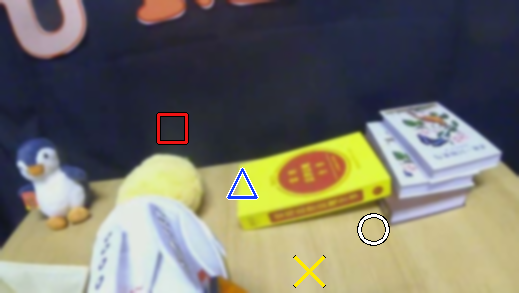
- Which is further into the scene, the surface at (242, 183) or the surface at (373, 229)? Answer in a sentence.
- For the surface at (242, 183) versus the surface at (373, 229), the deeper object is the surface at (242, 183).
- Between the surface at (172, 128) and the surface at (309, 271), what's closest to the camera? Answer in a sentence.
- Looking at the surface at (172, 128) and the surface at (309, 271), the camera sits closer to the surface at (309, 271).
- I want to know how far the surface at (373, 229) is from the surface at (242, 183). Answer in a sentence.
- Measured point to point, the surface at (373, 229) and the surface at (242, 183) are 0.251 metres apart.
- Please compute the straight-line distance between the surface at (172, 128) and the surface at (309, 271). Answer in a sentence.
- A string stretched from the surface at (172, 128) to the surface at (309, 271) would measure 0.528 metres.
